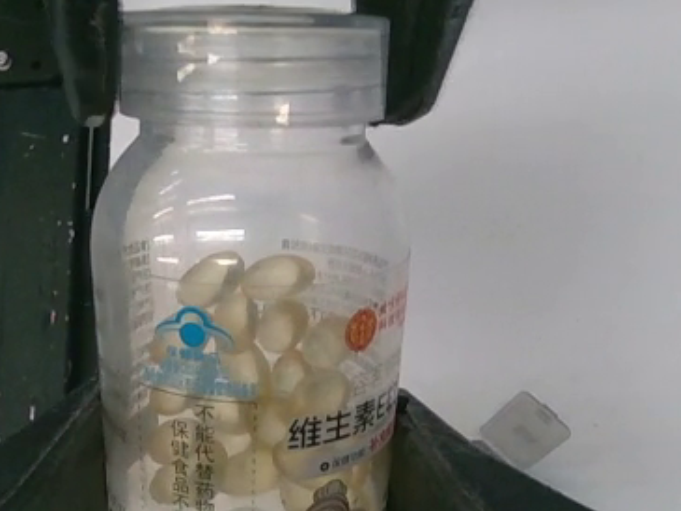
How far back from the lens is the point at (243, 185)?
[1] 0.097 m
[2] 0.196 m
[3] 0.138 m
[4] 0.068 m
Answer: [1]
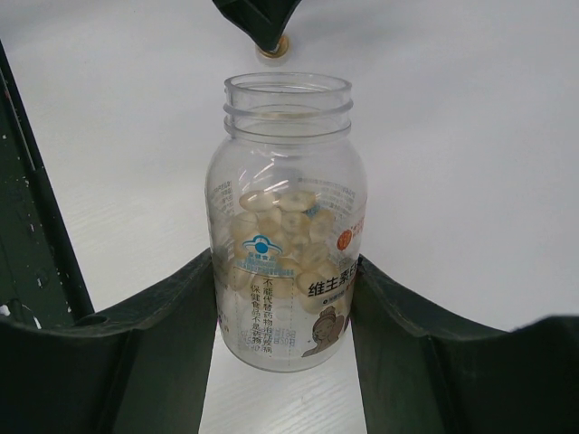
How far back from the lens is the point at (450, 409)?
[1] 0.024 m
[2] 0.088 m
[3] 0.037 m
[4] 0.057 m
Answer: [4]
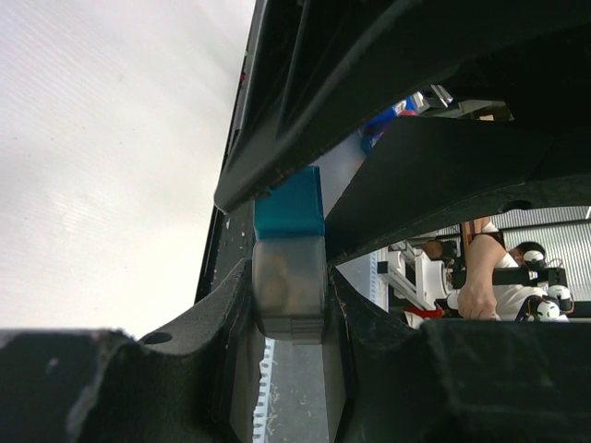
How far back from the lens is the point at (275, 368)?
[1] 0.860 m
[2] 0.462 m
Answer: [2]
